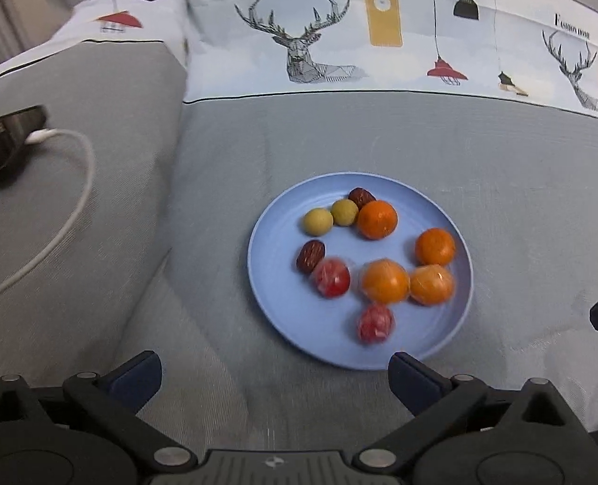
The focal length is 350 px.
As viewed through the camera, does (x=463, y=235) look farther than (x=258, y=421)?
Yes

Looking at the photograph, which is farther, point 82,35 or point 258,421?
point 82,35

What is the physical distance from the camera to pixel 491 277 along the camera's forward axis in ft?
1.00

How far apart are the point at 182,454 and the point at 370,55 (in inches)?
24.03

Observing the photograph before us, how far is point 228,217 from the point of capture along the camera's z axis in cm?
34.4

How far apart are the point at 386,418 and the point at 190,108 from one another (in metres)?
0.45

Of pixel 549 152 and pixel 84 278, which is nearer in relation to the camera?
pixel 84 278

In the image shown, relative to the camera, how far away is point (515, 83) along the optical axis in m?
0.52

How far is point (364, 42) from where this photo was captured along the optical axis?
1.713ft

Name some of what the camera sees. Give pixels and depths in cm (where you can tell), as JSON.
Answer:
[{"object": "white cable", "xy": [71, 222]}, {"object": "light blue plate", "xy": [273, 219], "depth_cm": 32.1}, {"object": "printed deer-pattern cover", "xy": [381, 36], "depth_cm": 52.0}]

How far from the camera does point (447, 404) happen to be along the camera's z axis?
7.8 centimetres

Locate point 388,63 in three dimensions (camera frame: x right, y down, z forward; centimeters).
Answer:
(15.4, -30.6, 52.4)

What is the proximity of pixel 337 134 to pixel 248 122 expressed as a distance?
0.383 feet

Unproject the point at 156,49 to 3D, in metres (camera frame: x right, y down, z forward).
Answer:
(-0.164, -0.234, 0.345)

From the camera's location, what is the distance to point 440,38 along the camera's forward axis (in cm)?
52.2

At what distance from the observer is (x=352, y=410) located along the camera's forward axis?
0.24 metres

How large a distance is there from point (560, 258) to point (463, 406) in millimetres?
352

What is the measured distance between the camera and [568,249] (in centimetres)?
32.3
